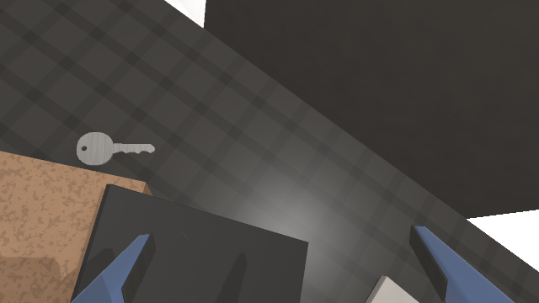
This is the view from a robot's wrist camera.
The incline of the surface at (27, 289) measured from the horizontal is 0°.
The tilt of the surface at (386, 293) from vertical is 90°.
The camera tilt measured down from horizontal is 71°.
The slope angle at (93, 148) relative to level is 0°.
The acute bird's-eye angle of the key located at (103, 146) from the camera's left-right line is 12°.
